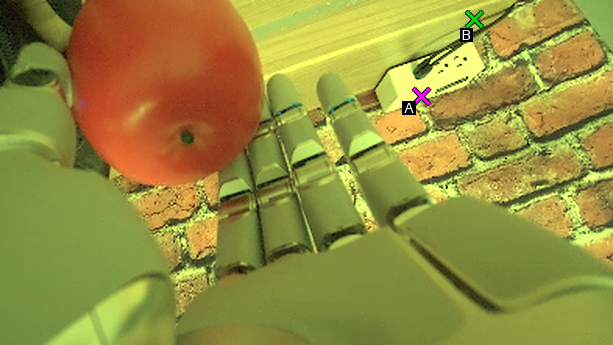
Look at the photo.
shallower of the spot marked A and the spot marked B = The spot marked B.
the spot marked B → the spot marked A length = 12 centimetres.
